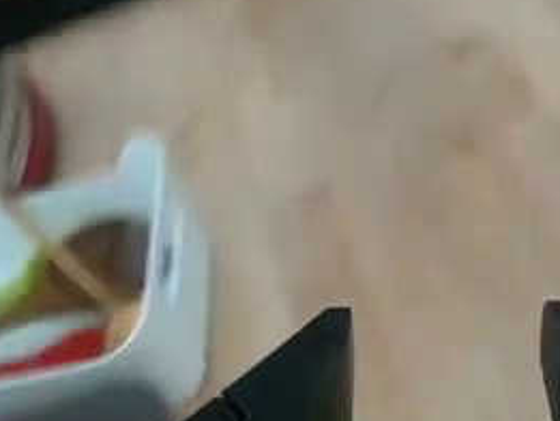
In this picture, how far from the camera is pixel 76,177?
20.4 inches
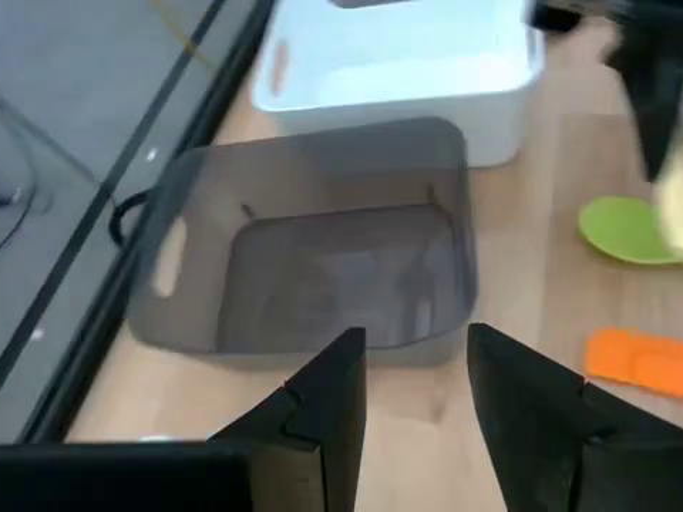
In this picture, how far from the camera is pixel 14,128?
82.3 inches
